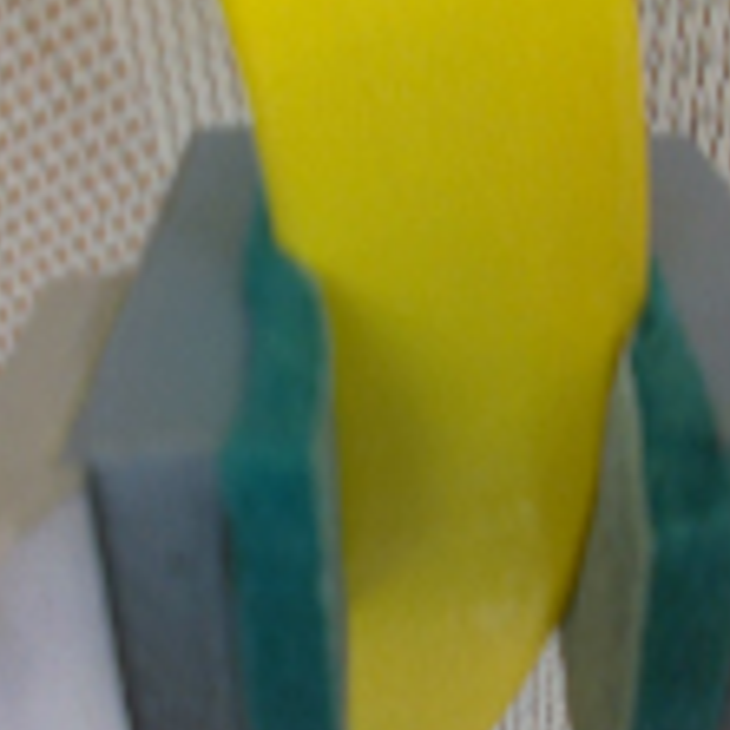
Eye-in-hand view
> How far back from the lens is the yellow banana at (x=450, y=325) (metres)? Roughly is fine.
It's roughly 0.06 m from the lens.
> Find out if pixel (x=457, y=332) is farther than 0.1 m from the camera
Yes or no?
No.
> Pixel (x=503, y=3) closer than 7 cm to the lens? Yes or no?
Yes.
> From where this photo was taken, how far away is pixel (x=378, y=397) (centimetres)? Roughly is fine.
I'd say 6 cm.
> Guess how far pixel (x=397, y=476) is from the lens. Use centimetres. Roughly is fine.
Somewhere near 7 cm.
